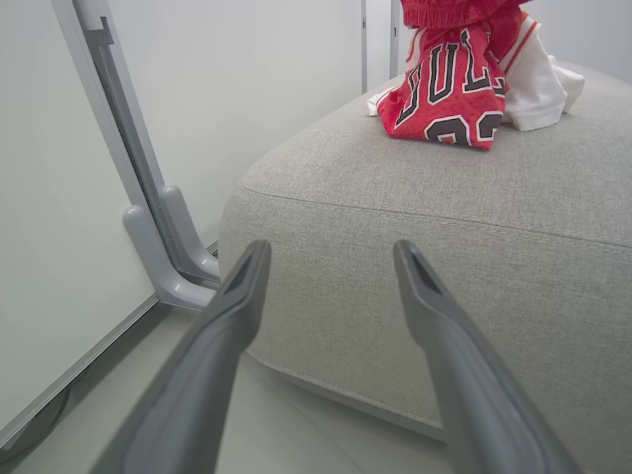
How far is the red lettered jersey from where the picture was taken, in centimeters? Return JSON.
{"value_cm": 27.1}

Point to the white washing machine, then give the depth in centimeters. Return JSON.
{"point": null, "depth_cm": null}

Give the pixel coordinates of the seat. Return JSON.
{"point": [512, 198]}

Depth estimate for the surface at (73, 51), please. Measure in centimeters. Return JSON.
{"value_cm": 41.4}

